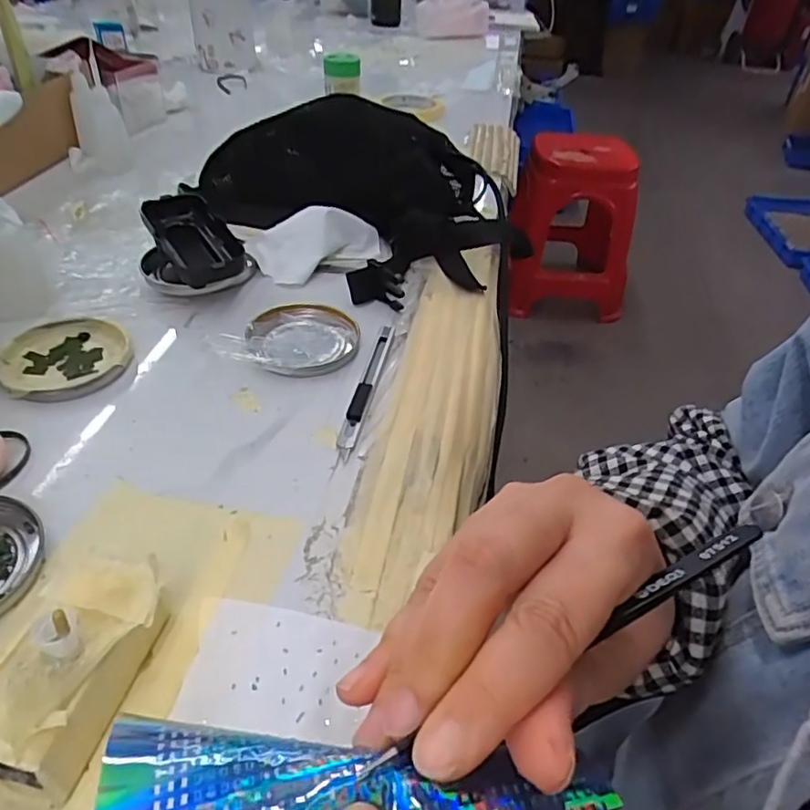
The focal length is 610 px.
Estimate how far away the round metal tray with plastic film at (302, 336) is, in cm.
43.3
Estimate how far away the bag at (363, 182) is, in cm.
55.2
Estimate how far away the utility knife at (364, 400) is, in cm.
40.4
